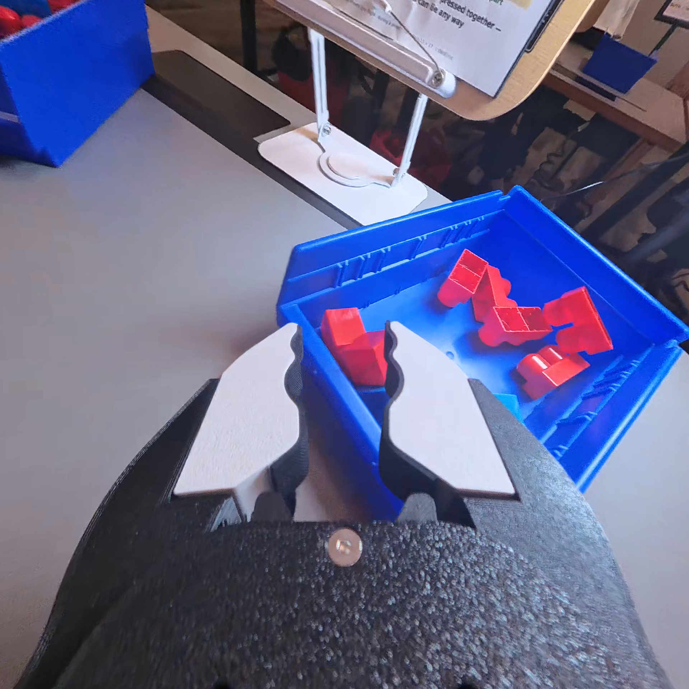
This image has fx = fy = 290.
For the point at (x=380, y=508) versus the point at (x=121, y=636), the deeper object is the point at (x=380, y=508).
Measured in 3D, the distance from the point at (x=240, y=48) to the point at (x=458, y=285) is 314 cm.
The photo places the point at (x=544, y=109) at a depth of 116 cm.
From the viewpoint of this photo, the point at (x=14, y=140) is 28 cm away.
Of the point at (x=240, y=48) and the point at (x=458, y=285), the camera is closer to the point at (x=458, y=285).
